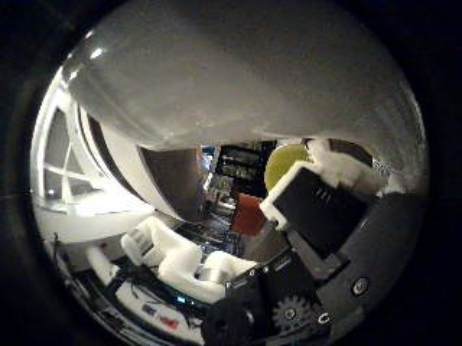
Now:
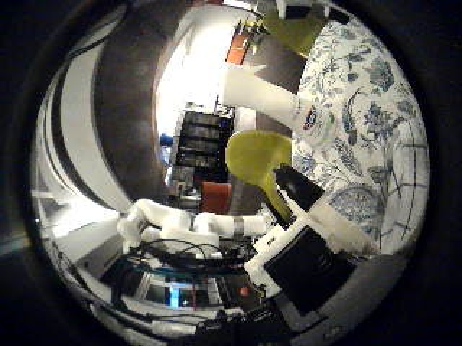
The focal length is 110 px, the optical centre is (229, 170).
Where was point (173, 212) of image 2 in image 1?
[183, 244]
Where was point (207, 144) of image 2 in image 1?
[248, 155]
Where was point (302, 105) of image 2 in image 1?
moved
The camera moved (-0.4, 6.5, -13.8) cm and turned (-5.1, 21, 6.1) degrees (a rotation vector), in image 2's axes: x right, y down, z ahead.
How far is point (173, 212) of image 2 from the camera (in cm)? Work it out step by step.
In image 1: (183, 244)
Lens distortion: too large to triangulate
Depth ≈ 36.4 cm
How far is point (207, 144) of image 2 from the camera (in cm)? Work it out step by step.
In image 1: (248, 155)
Lens distortion: small
Corrected for the turn = (248, 155) rotated by (5.1, -21, -6.1) degrees = (205, 145)
Shift in x = 205 - 207 = -2 px, too small to triangulate
Depth ≈ 361.8 cm
